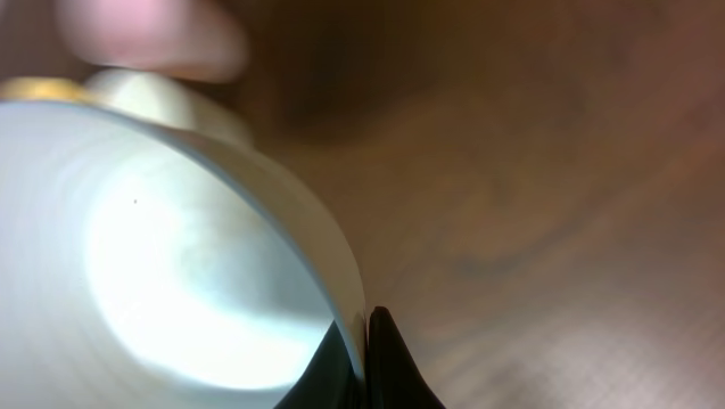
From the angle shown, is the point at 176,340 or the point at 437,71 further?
the point at 437,71

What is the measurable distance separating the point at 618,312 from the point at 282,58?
305mm

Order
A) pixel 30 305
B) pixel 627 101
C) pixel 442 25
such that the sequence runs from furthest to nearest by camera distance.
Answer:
pixel 442 25 > pixel 627 101 > pixel 30 305

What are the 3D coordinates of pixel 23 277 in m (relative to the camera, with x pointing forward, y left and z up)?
(0.125, 0.117, -0.025)

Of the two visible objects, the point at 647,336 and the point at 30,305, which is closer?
the point at 30,305

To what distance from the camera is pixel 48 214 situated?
0.12 metres

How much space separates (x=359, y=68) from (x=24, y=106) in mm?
215

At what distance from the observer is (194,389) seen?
0.451 feet

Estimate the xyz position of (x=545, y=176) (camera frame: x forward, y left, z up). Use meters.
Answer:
(0.247, -0.123, 0.019)

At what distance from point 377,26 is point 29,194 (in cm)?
23.6

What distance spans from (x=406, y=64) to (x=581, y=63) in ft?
0.37

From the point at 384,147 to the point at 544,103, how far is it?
11.3 cm

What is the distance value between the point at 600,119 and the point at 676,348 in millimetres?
151

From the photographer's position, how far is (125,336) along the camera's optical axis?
0.14m

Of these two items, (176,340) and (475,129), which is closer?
(176,340)

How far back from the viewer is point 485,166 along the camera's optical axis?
0.846 ft

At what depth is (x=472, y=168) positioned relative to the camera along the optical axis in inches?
10.26

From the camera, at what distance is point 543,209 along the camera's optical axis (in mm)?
248

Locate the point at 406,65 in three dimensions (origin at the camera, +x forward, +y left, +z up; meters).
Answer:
(0.270, -0.033, 0.102)

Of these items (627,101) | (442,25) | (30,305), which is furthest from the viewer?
(442,25)

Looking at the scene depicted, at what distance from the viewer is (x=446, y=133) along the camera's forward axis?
264 millimetres

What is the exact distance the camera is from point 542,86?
244mm

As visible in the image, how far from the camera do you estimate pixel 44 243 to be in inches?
4.95
